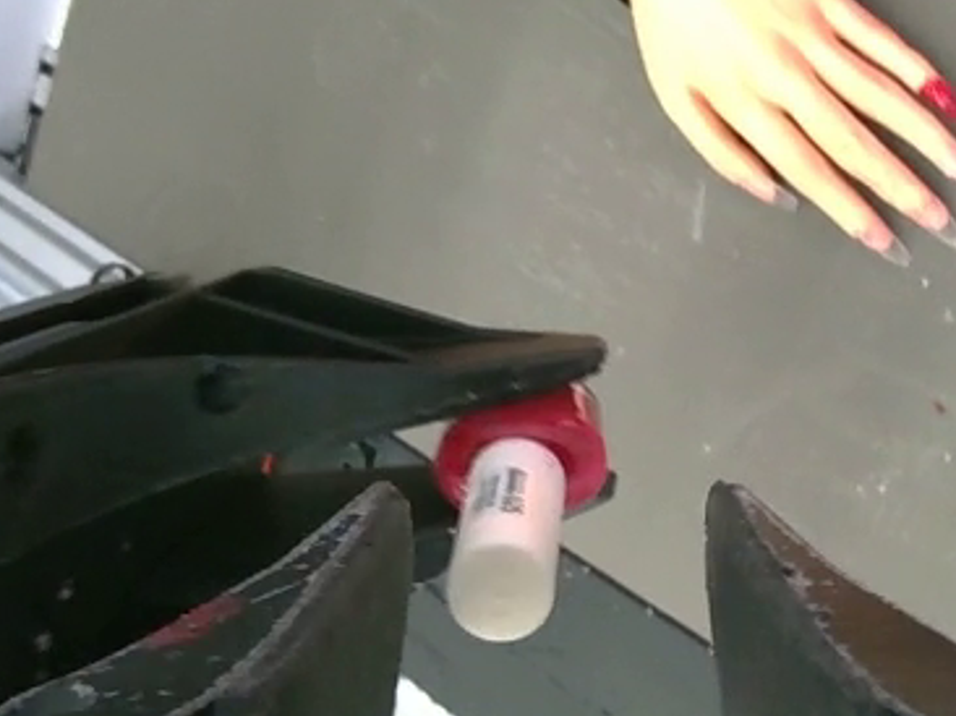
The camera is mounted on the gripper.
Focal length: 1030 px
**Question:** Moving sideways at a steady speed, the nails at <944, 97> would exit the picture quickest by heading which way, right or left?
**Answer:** right

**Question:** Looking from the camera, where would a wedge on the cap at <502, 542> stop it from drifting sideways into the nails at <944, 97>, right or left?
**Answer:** right

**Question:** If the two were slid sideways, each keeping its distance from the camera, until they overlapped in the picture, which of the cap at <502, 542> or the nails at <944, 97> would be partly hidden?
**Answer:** the nails

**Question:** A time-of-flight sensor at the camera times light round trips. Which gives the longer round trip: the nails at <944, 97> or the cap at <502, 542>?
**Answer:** the nails

